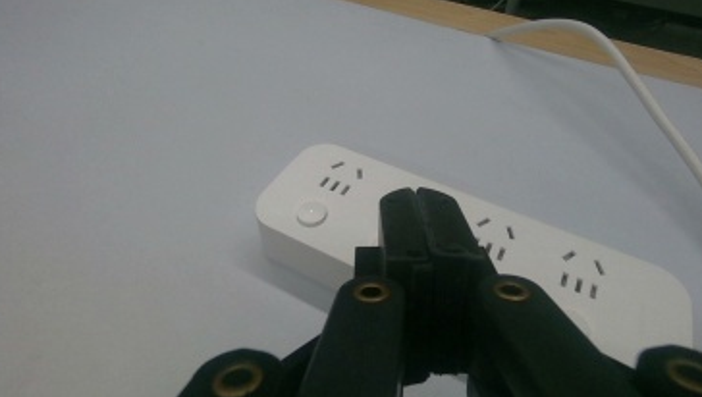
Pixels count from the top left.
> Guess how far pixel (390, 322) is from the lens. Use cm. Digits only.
6.3
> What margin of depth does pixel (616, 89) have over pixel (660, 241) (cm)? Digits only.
10.0
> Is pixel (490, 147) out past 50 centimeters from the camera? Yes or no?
No
